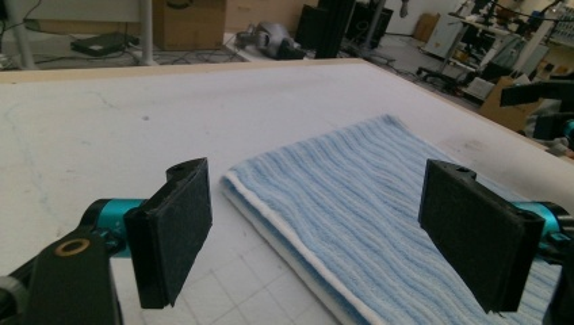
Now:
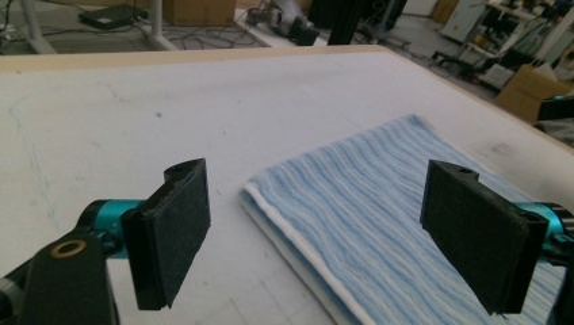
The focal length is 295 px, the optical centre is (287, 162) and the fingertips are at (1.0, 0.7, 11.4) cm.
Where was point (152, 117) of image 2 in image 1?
[139, 120]
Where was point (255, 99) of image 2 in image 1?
[237, 105]
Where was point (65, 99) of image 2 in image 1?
[57, 107]
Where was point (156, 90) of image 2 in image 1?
[143, 98]
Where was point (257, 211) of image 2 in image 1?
[236, 196]
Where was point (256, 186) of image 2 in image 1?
[236, 174]
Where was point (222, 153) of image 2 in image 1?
[206, 150]
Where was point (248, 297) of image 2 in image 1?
[227, 268]
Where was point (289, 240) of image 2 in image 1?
[264, 218]
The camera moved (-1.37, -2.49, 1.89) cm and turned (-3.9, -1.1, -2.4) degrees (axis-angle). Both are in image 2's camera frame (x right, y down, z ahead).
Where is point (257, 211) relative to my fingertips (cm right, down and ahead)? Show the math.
In image 1: (236, 196)
Lens distortion: small
With the camera's turn undone = (236, 196) rotated by (3.9, 1.1, 2.4) degrees = (241, 174)
Shift in y = 174 - 211 = -37 px
Pixels from centre = 174 - 162 = 12 px
Depth = (focal length × move down - pixels from centre × move ahead) / shift = (295 × (-2.49) - 12 × 1.89) / (-37) = (-734.55 - 22.68) / (-37) = -757.23 / (-37) = 20.5 cm
Right of the camera = (x - centre x) × depth / focal length = (257 - 287) × 20.5 / 295 = -2.1 cm
Down from the camera = (y - centre y) × depth / focal length = (211 - 162) × 20.5 / 295 = 3.4 cm
From the fingertips = (right, down, depth) - fingertips = (-2.1, 3.4, 20.5) - (1.0, 0.7, 11.4) = (-3.1, 2.7, 9.1) cm
Between the fingers? no
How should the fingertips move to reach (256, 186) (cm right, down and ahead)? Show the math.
In image 1: (236, 174)
Lens distortion: small
With the camera's turn undone = (236, 174) rotated by (3.9, 1.1, 2.4) degrees = (242, 152)
Shift in y = 152 - 186 = -34 px
Pixels from centre = 152 - 162 = -10 px
Depth = (focal length × move down - pixels from centre × move ahead) / shift = (295 × (-2.49) - (-10) × 1.89) / (-34) = (-734.55 - (-18.9)) / (-34) = -715.65 / (-34) = 21.0 cm
Right of the camera = (x - centre x) × depth / focal length = (256 - 287) × 21.0 / 295 = -2.2 cm
Down from the camera = (y - centre y) × depth / focal length = (186 - 162) × 21.0 / 295 = 1.7 cm
From the fingertips = (right, down, depth) - fingertips = (-2.2, 1.7, 21.0) - (1.0, 0.7, 11.4) = (-3.2, 1.0, 9.6) cm
Between the fingers? no
